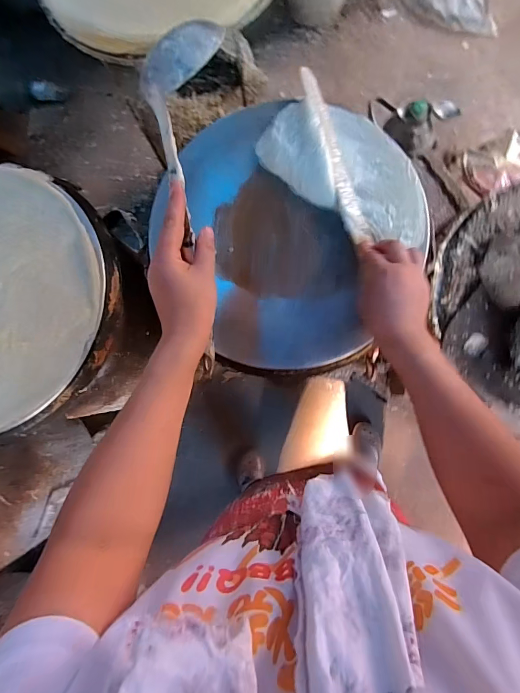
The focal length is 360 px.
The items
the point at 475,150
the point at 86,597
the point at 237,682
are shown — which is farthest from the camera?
the point at 475,150

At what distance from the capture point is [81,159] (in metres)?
1.41

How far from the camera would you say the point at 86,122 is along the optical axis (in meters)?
1.42

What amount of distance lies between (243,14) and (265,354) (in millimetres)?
504

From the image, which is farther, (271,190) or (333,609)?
(271,190)

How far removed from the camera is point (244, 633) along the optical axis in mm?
196

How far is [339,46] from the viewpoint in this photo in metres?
1.45

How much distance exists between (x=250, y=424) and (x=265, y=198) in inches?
34.78

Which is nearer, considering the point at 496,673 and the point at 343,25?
the point at 496,673

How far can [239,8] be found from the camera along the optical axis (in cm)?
53.0

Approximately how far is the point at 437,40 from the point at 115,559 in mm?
1901

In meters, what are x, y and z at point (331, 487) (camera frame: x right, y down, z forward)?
(0.064, 0.125, 0.322)

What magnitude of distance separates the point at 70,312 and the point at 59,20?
18.43 inches

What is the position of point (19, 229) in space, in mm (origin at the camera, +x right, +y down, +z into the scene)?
(-322, -156, 486)

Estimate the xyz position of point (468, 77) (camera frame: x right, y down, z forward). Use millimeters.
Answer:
(791, -1021, 1379)

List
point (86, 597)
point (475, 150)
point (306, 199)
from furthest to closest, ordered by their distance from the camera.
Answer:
point (475, 150), point (306, 199), point (86, 597)

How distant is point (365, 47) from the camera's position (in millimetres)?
1427

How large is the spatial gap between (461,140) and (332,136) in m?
1.13

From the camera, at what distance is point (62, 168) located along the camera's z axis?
1.40 m

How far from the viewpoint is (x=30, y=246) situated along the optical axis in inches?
18.94

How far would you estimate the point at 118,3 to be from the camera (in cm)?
58.7

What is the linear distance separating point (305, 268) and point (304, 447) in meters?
0.89
